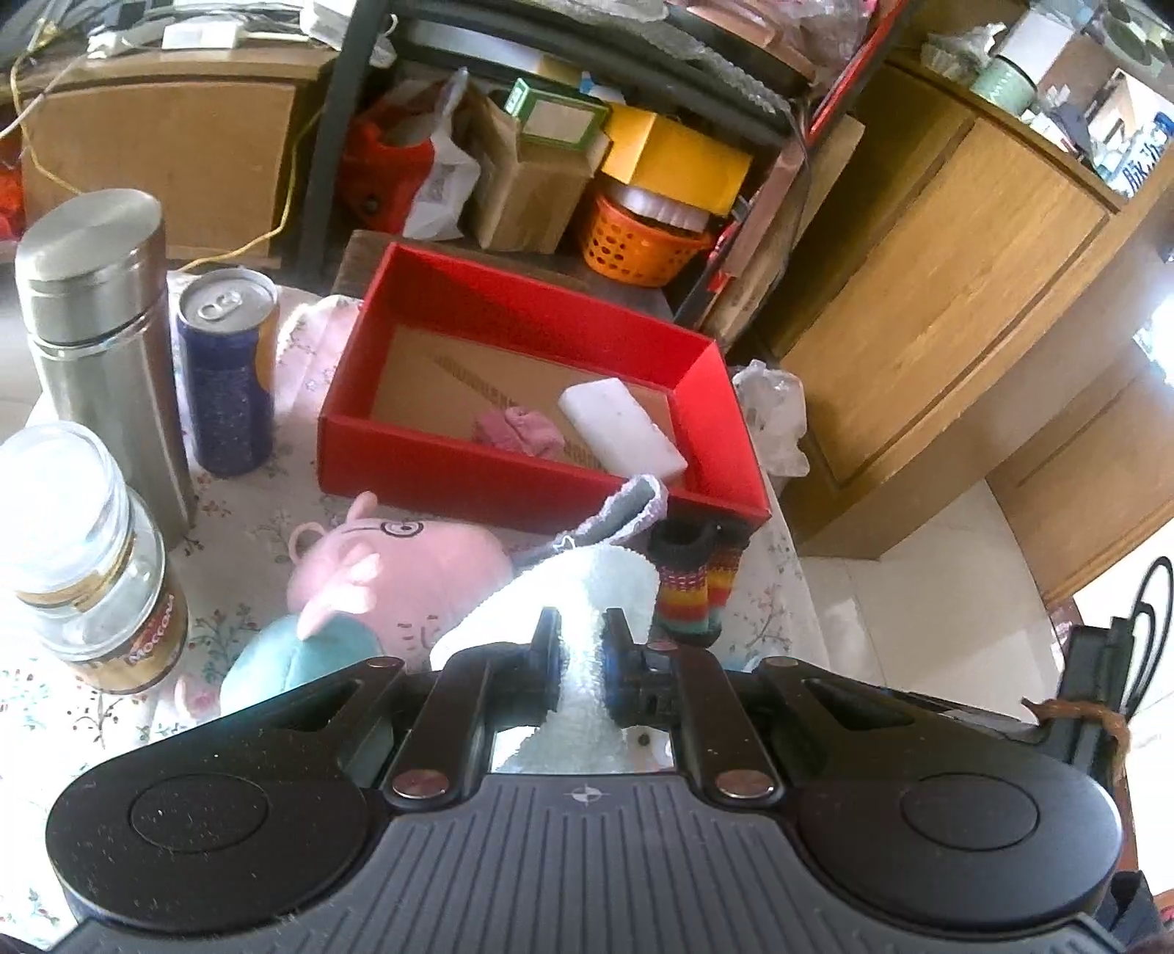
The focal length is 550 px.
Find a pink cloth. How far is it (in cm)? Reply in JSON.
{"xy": [522, 431], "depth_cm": 33.1}
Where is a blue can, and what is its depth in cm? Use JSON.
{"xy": [232, 368], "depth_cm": 21.7}
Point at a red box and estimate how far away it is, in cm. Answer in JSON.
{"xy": [456, 463], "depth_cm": 28.8}
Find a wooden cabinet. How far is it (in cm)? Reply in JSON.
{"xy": [954, 294], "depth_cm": 60.8}
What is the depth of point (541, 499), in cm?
31.9
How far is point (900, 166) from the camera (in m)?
0.673
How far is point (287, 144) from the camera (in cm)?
46.5
